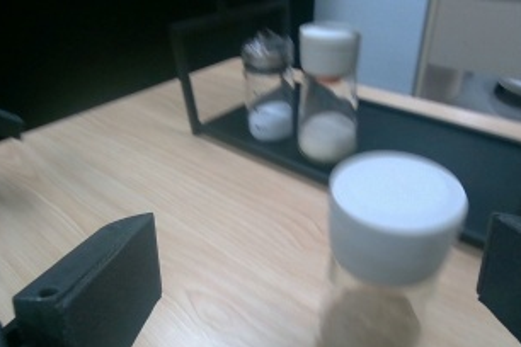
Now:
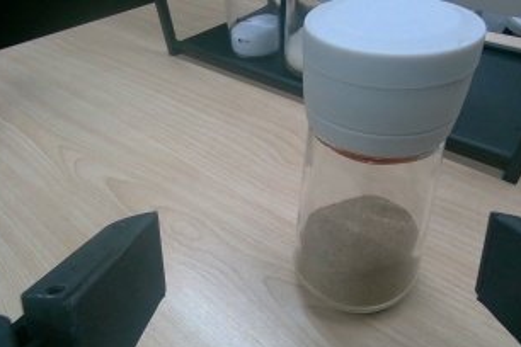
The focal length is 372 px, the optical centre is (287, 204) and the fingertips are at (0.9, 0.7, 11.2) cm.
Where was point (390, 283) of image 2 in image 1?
out of view
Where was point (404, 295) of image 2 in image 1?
out of view
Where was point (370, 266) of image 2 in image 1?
out of view
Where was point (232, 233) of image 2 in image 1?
[259, 319]
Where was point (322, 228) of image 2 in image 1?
[339, 323]
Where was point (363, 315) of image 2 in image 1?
out of view
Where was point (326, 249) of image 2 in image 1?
[342, 341]
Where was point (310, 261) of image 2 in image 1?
out of view
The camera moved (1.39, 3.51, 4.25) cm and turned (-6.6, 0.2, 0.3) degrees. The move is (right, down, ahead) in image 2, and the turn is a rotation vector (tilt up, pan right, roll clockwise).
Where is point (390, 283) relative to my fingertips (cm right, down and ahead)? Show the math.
Same point in image 1: out of view, so can't triangulate
Depth by eye ≈ 19.1 cm
Right of the camera = (x - centre x) * depth / focal length = (390 - 287) * 19.1 / 372 = 5.3 cm
Down from the camera = (y - centre y) * depth / focal length = (283 - 204) * 19.1 / 372 = 4.1 cm
Offset = (right, down, depth) - fingertips = (5.3, 4.1, 19.1) - (0.9, 0.7, 11.2) = (4.4, 3.4, 7.9) cm
Would closing now pinch that exact spot? no
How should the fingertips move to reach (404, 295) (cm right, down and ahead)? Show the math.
Same point in image 1: out of view, so can't triangulate
Depth by eye ≈ 20.9 cm
Right of the camera = (x - centre x) * depth / focal length = (404 - 287) * 20.9 / 372 = 6.6 cm
Down from the camera = (y - centre y) * depth / focal length = (295 - 204) * 20.9 / 372 = 5.1 cm
Offset = (right, down, depth) - fingertips = (6.6, 5.1, 20.9) - (0.9, 0.7, 11.2) = (5.7, 4.4, 9.7) cm
Would closing now pinch that exact spot? no
